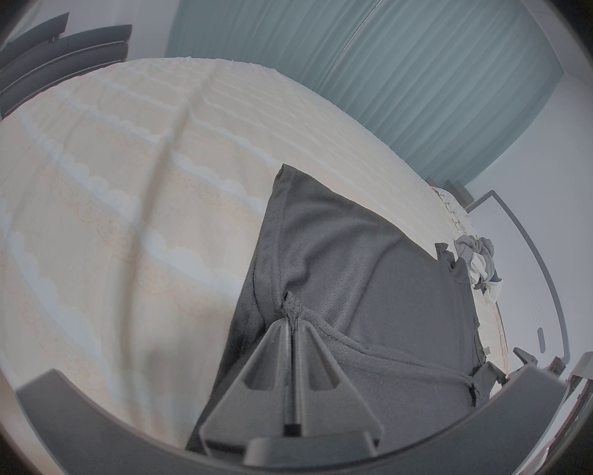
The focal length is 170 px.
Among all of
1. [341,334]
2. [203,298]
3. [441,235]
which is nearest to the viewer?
[203,298]

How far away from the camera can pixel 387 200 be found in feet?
1.092

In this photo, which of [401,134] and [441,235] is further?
[401,134]

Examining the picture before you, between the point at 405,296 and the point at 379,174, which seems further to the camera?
the point at 379,174

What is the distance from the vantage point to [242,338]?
0.087 m

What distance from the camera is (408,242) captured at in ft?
0.831

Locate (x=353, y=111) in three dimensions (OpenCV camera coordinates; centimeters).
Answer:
(48.3, -104.4, 119.1)

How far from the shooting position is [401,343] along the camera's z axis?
0.456ft

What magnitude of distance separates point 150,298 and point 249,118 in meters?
0.276

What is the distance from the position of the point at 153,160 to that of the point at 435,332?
37.5cm

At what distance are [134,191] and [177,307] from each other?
90 millimetres

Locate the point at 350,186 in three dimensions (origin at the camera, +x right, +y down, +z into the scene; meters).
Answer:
(0.087, -0.082, 0.267)

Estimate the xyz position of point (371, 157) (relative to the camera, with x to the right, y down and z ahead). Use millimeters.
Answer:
(237, -252, 488)

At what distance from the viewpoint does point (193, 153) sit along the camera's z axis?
140 millimetres

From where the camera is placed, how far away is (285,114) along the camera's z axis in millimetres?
322

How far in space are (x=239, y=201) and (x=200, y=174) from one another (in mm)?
43

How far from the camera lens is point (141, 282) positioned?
0.074 m

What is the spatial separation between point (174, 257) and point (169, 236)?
0.050 feet

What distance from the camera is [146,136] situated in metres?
0.119

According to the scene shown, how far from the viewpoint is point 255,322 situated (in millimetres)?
93

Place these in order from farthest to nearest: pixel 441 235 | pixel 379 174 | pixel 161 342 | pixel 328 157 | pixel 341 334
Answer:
pixel 441 235, pixel 379 174, pixel 328 157, pixel 341 334, pixel 161 342

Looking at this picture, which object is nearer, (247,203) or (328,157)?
(247,203)

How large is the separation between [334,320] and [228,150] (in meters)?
0.191
